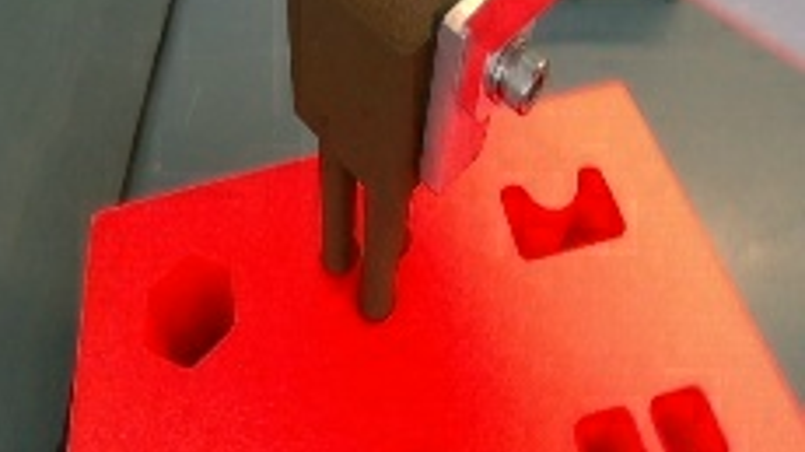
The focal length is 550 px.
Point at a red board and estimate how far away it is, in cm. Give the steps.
Location: (614, 450)
Opposite edges: (78, 367), (775, 367)
Size in the image = 775 - 78 = 697 px
True size ≈ 23.4 cm
Distance from the camera = focal length × true size / size in the image = 550 × 23.4 / 697 = 18.5 cm
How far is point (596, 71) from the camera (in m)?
0.311
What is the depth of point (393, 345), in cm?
18.9
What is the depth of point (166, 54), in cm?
34.3
